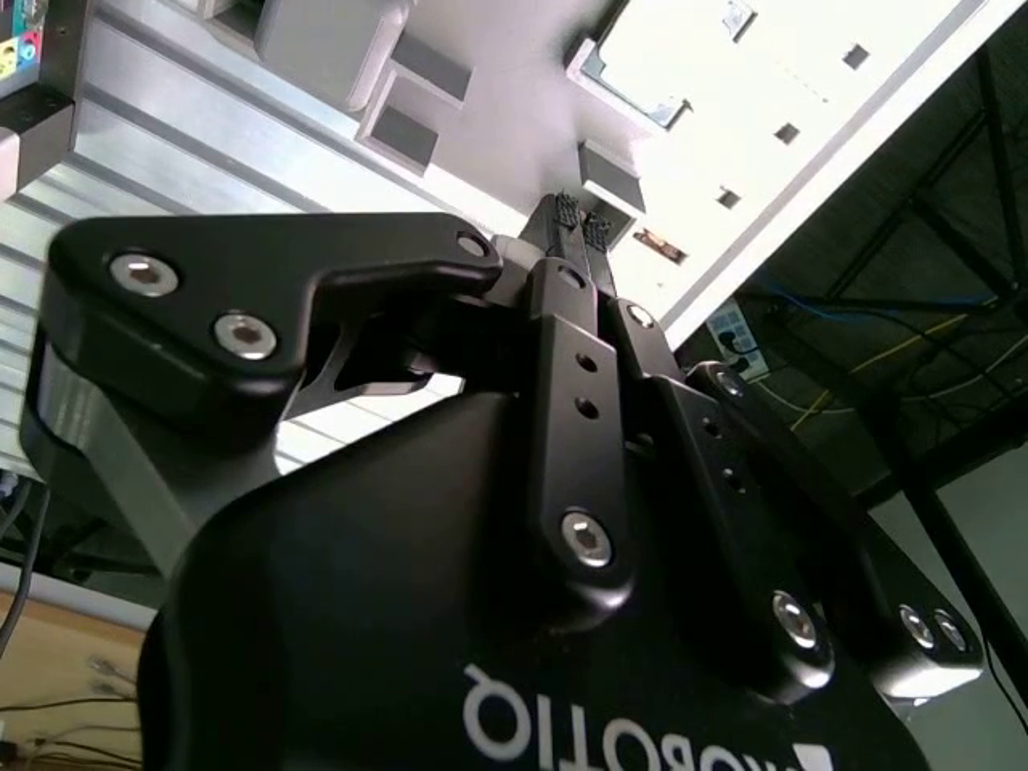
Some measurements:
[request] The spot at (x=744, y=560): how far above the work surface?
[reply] about 261 mm
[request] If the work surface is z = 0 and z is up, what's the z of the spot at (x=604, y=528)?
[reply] about 263 mm
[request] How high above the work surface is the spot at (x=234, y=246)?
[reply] about 232 mm
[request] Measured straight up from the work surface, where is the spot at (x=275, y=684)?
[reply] about 286 mm
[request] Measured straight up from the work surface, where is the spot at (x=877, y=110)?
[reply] about 0 mm
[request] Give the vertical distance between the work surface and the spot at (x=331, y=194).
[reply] about 0 mm
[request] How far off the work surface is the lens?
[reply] about 308 mm
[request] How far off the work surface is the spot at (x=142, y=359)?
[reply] about 254 mm
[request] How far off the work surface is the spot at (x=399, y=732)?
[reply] about 287 mm
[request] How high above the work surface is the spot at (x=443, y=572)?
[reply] about 270 mm
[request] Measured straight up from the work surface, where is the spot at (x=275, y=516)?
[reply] about 269 mm
